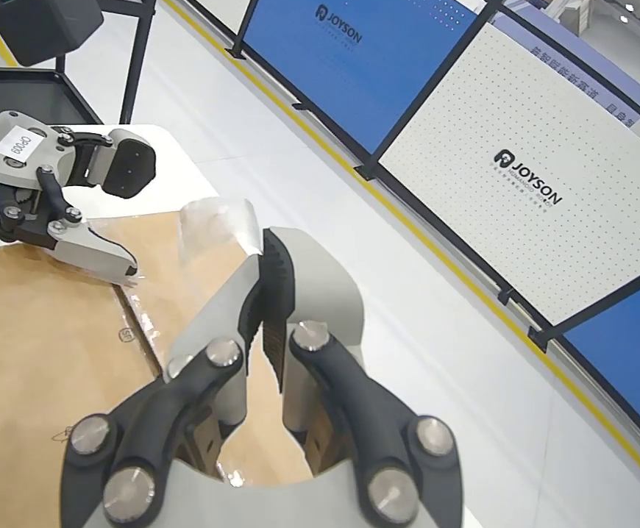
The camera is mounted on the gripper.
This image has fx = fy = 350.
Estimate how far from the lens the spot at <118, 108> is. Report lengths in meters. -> 1.51 metres
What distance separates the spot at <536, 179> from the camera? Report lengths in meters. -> 1.99 metres
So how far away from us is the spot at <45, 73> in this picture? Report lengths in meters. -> 0.83 metres
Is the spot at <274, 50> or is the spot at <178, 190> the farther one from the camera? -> the spot at <274, 50>
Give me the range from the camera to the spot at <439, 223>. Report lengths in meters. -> 2.36 metres
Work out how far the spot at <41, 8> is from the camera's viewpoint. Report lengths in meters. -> 0.14 metres
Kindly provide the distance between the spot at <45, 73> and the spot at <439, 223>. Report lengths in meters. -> 2.15 metres
